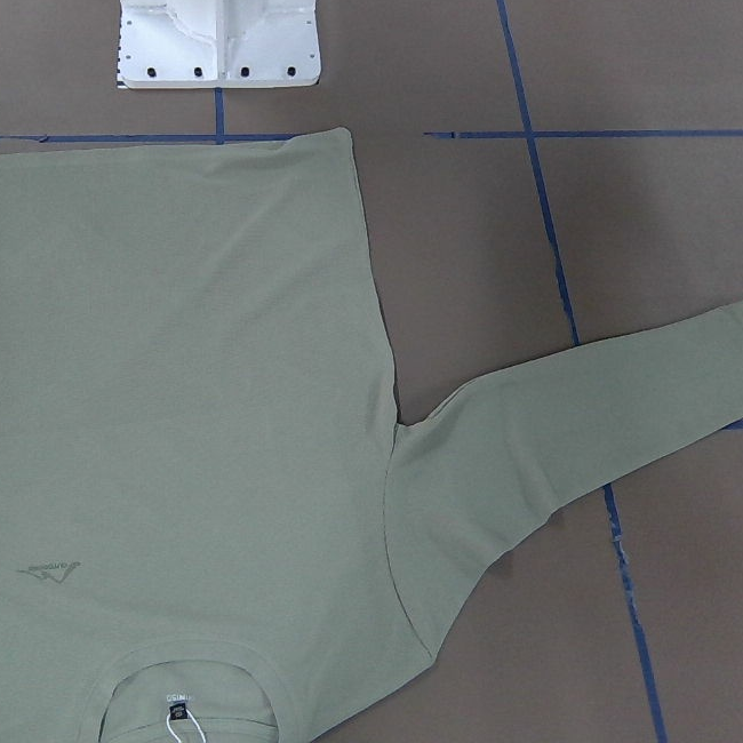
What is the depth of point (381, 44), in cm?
107.3
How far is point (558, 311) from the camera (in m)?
0.919
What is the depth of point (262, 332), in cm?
88.3
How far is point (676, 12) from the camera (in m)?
1.128
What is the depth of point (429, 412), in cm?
83.1
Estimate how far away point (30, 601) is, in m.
0.756
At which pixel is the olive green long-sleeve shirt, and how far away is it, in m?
(169, 465), 0.814 m
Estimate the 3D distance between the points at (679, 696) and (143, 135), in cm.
85.1
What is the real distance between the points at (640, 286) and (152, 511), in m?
0.618
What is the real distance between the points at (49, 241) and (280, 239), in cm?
27.0
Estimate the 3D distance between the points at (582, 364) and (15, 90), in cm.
77.4
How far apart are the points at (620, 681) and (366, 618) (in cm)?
24.6
